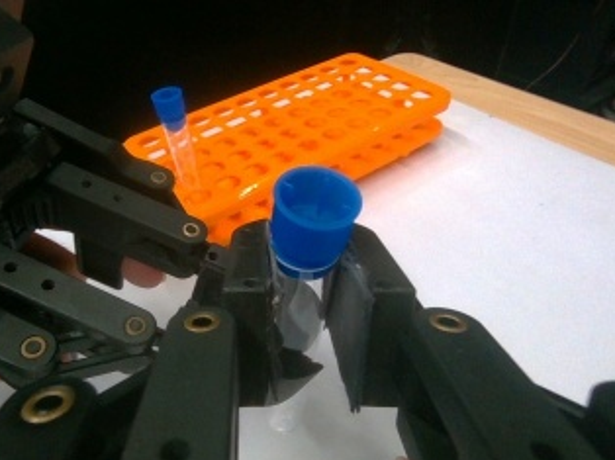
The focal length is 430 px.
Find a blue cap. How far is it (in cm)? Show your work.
Position in the image: (318, 198)
Opposite edges: (308, 276), (321, 167)
Size in pixels = √((321 − 308)² + (276 − 167)²) = 110 px
Actual size ≈ 2.2 cm
Depth = focal length × actual size / size in pixels = 430 × 2.2 / 110 = 8.6 cm
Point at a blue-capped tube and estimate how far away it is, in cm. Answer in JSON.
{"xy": [167, 96], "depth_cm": 22.8}
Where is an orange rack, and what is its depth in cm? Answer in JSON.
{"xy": [339, 116], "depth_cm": 33.6}
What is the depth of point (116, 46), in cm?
86.8
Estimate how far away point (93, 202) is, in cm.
12.4
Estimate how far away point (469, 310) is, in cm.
24.6
